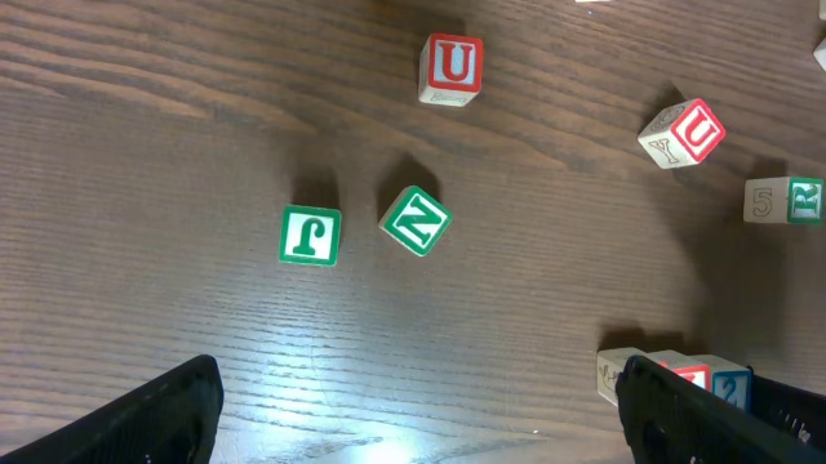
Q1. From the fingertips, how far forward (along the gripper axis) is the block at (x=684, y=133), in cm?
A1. About 18.5 centimeters.

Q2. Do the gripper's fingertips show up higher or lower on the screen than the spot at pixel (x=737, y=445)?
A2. In the photo, the gripper's fingertips appear higher than the spot at pixel (x=737, y=445).

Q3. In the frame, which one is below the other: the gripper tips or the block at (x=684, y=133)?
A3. The gripper tips appear below the block at (x=684, y=133) in the frame.

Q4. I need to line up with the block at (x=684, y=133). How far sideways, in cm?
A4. For the block at (x=684, y=133): 16.5 centimeters right.

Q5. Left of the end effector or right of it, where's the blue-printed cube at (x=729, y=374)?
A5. Right!

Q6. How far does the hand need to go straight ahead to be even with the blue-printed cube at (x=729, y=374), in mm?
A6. 128 millimeters from the fingertips.

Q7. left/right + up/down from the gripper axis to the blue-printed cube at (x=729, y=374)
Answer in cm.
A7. It's 20.1 centimeters right and 12.6 centimeters down in the gripper's frame.

